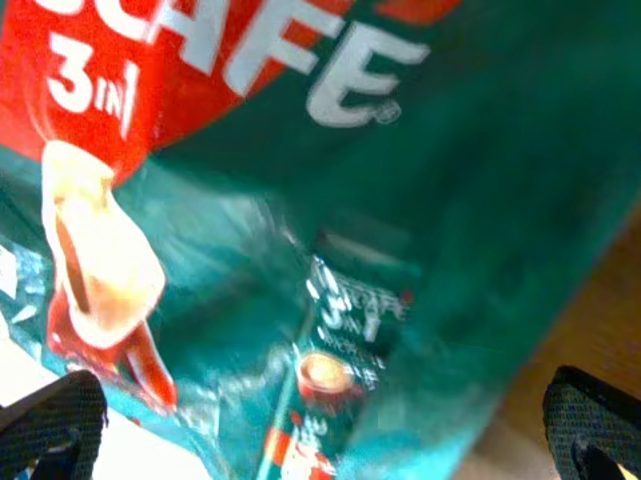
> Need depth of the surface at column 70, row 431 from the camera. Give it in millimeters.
84
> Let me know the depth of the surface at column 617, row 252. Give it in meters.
0.114
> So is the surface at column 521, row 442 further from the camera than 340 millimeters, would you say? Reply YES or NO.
NO.
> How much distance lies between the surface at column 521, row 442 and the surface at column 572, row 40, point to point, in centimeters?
13.2
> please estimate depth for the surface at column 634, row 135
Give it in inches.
4.0
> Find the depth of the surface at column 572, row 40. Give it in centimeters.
9.6
